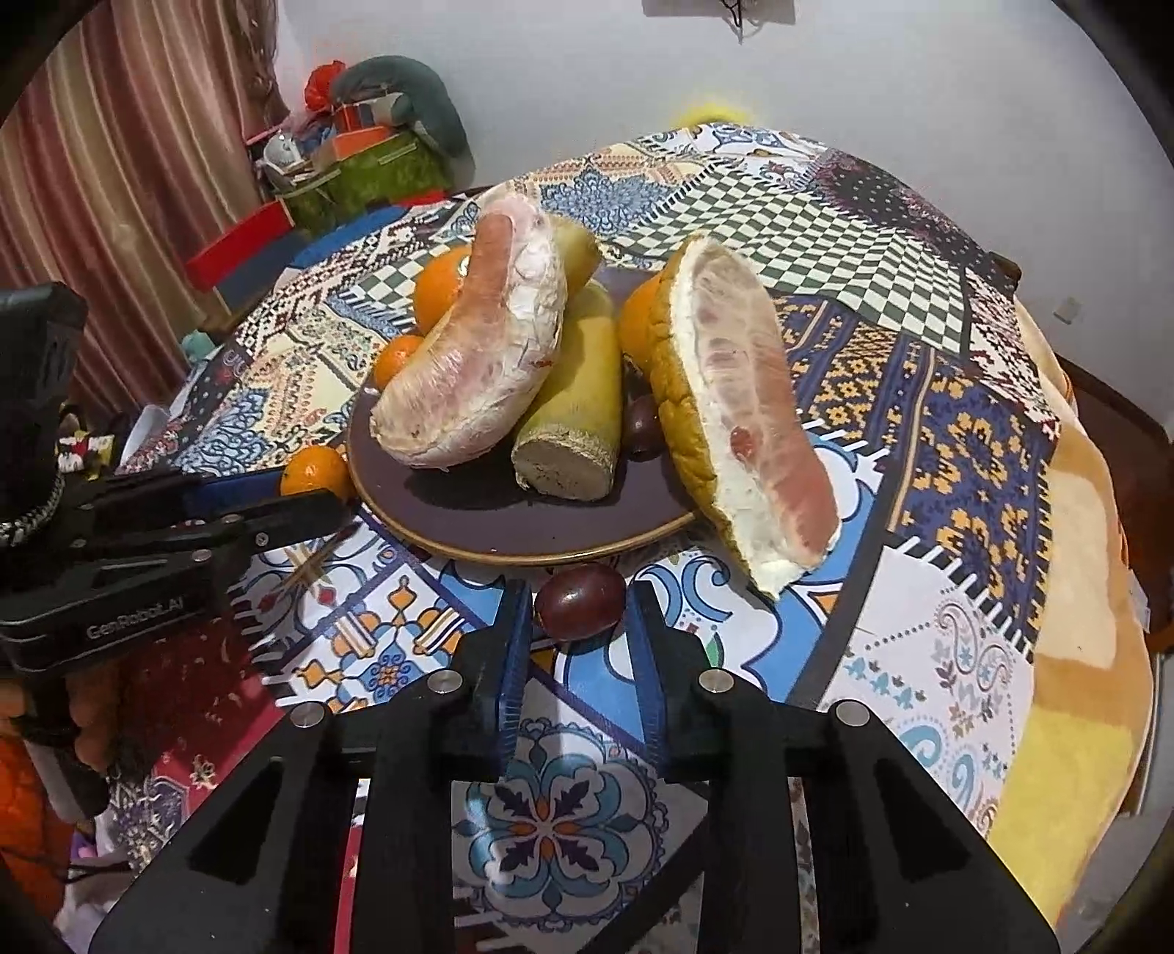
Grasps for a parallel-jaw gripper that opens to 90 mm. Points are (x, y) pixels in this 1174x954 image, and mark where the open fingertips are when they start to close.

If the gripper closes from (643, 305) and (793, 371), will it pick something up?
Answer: No

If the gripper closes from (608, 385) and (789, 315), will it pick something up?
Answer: Yes

